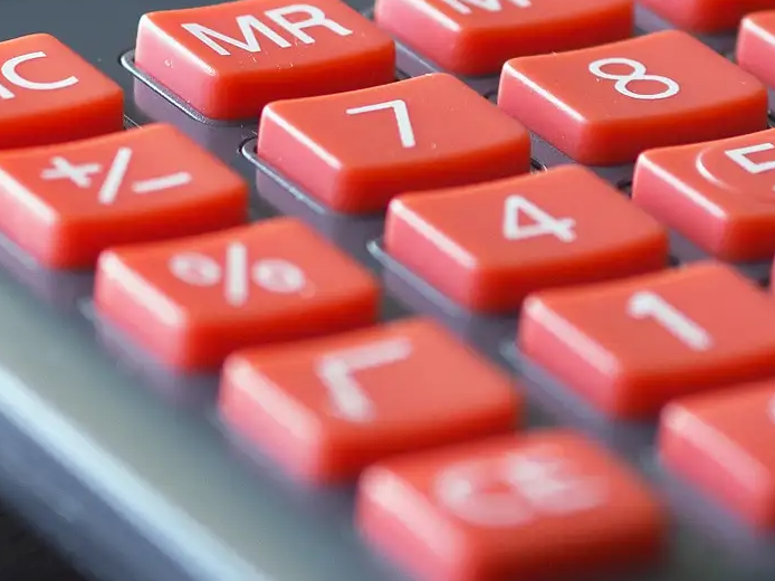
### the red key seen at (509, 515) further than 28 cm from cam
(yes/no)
no

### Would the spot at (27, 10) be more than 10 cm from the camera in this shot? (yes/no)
yes

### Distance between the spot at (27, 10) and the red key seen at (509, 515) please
about 6.0 cm

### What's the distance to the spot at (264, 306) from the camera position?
about 18.2 cm

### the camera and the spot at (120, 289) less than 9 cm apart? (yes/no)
no

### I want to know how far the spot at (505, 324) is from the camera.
about 18.5 cm

